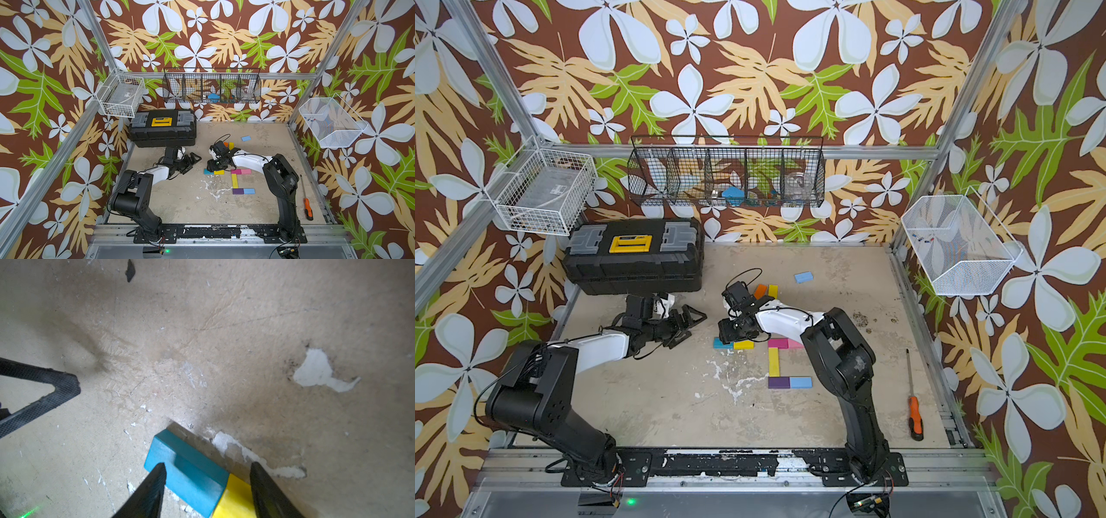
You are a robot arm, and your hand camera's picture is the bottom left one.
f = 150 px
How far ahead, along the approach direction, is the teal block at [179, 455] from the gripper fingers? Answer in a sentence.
The remaining forward travel before the fingers are even with the teal block at [179, 455] is 0.3 inches.

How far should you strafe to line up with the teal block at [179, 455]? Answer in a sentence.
In the left-right direction, the teal block at [179, 455] is displaced from the claw by 0.8 inches to the left.

